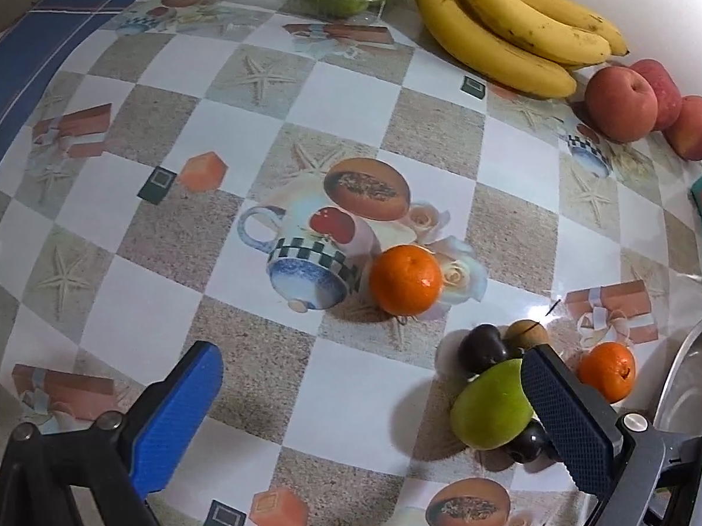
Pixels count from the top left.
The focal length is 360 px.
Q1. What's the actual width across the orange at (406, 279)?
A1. 0.036 m

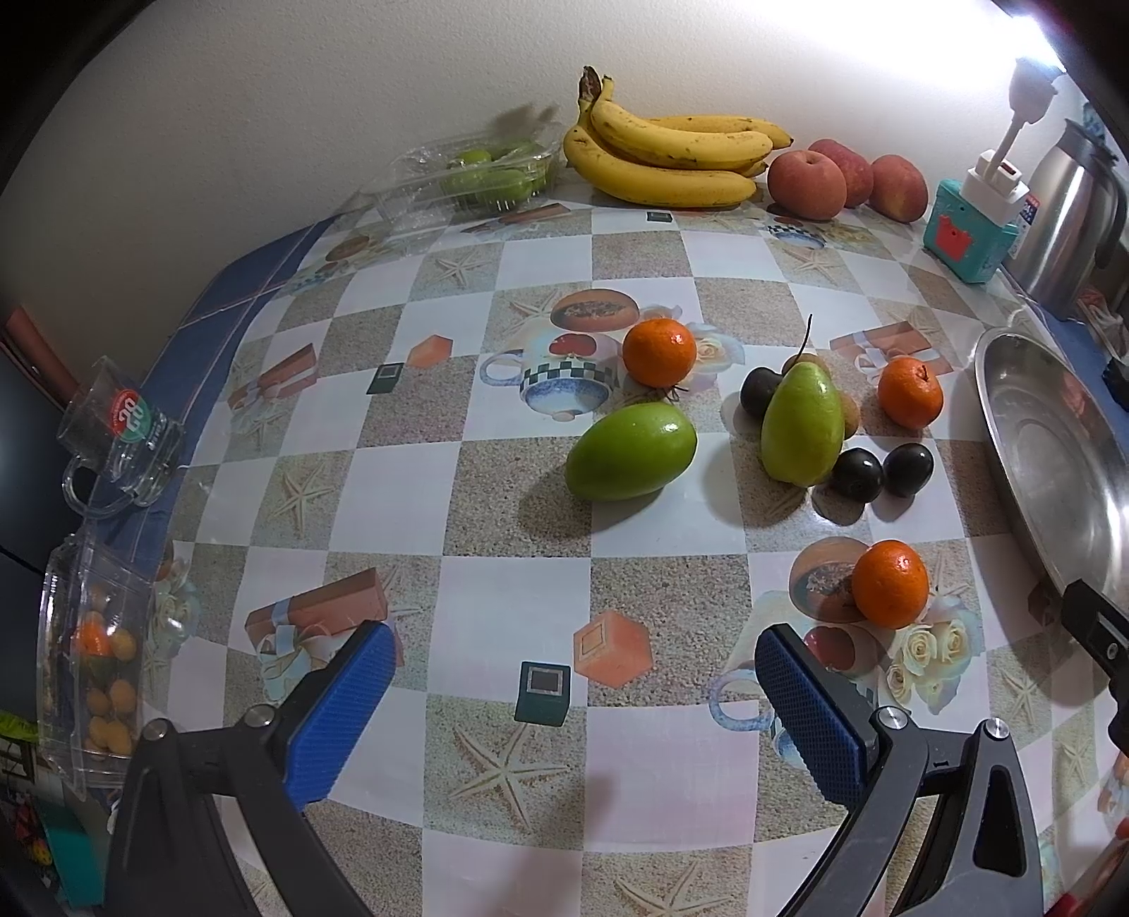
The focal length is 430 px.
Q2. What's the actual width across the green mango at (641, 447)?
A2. 0.035 m

